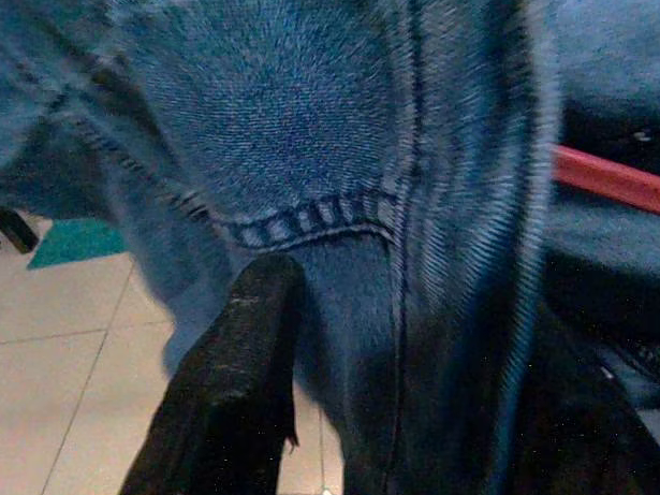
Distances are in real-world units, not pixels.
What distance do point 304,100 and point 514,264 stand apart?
53 millimetres

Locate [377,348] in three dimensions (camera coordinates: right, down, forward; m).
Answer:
(0.011, 0.023, 0.100)

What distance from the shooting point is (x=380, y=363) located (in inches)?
3.94

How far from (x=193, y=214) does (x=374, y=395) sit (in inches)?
2.72

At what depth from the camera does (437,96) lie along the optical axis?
6.8 cm

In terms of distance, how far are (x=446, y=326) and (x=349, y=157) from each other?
42 millimetres

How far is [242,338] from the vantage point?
0.066 metres

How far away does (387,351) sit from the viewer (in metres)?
0.098

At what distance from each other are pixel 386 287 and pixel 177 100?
0.060 metres

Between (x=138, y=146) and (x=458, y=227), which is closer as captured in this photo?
(x=458, y=227)

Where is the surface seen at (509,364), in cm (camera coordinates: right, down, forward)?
(2.5, 1.7, 6.1)

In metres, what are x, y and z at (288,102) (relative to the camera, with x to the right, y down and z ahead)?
(-0.008, -0.030, 0.089)

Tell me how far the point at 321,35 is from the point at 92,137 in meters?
0.073

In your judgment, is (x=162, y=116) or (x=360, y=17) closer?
(x=360, y=17)

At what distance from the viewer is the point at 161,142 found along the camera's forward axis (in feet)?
0.359

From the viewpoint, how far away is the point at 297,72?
0.085 metres

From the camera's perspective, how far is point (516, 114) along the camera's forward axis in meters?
0.058

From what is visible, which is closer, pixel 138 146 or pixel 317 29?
pixel 317 29

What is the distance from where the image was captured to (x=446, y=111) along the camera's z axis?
0.220 ft

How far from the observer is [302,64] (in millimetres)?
84

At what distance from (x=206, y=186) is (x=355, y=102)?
0.139ft
